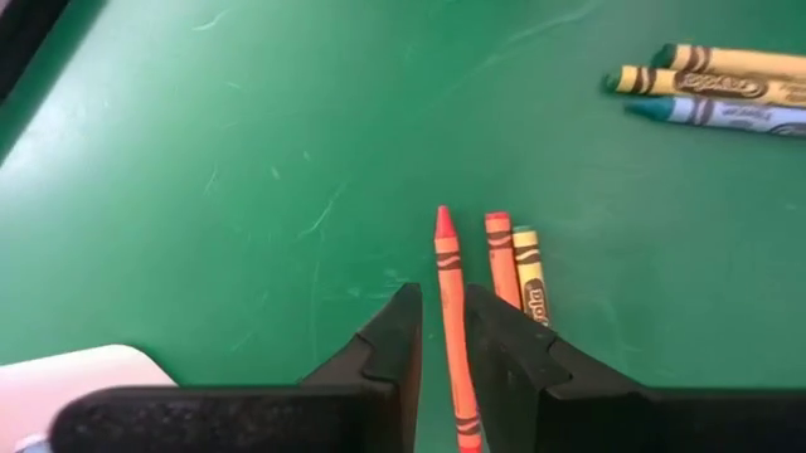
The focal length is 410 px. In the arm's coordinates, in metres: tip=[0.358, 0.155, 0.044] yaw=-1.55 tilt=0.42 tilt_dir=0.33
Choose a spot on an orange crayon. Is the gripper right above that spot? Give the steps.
Orange crayon: pixel (446, 240)
Where the gripper would land: (449, 288)
Gap right in the picture: about -0.002 m
Gap up in the picture: about 0.017 m
Picture right, in the arm's axes = (cos(yaw), sin(yaw)) = (cos(-1.55), sin(-1.55)) = (0.021, -1.000)
Picture up, in the arm's axes = (-sin(yaw), cos(yaw)) = (1.000, 0.021)
Move = gap right * picture right + gap up * picture up = -0.002 * (0.021, -1.000) + 0.017 * (1.000, 0.021) = (0.017, 0.002) m
Goal = tip + move = (0.358, 0.155) + (0.017, 0.002) = (0.375, 0.157) m
Length of the move = sqrt(0.017^2 + 0.002^2) = 0.017 m
Lined up (within 0.02 m)? 0.017 < 0.02, so yes
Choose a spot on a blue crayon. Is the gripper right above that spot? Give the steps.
Blue crayon: pixel (689, 111)
Where the gripper would land: (449, 288)
Gap right in the picture: about 0.081 m
Gap up in the picture: about 0.060 m
Picture right, in the arm's axes = (cos(yaw), sin(yaw)) = (cos(-1.55), sin(-1.55)) = (0.021, -1.000)
Picture up, in the arm's axes = (-sin(yaw), cos(yaw)) = (1.000, 0.021)
Move = gap right * picture right + gap up * picture up = 0.081 * (0.021, -1.000) + 0.060 * (1.000, 0.021) = (0.062, -0.080) m
Goal = tip + move = (0.358, 0.155) + (0.062, -0.080) = (0.420, 0.075) m
Length of the move = sqrt(0.062^2 + (-0.080)^2) = 0.101 m
Lined up (within 0.02 m)? 0.101 >= 0.02, so no
